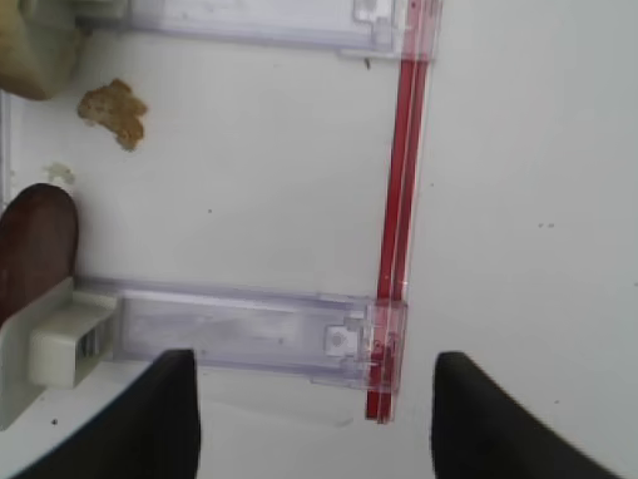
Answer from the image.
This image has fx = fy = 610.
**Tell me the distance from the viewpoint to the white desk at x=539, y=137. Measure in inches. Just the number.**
9.3

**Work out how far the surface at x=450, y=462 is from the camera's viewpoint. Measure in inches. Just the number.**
4.2

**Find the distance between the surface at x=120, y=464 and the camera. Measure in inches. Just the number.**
3.2

